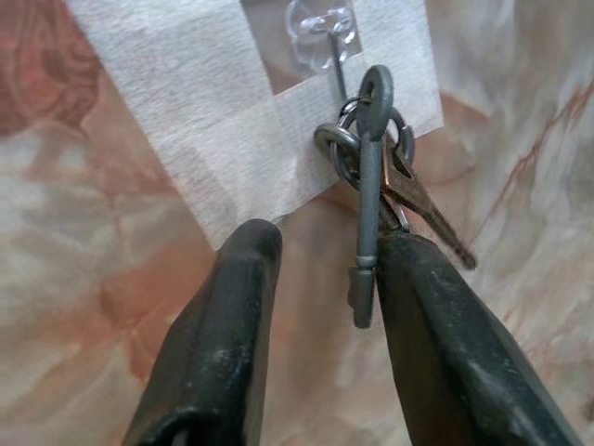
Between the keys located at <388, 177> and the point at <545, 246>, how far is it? Approximately 18.9 cm.
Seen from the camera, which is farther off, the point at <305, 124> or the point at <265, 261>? Farther: the point at <305, 124>
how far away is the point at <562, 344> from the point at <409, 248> Estimated: 34.7 cm.
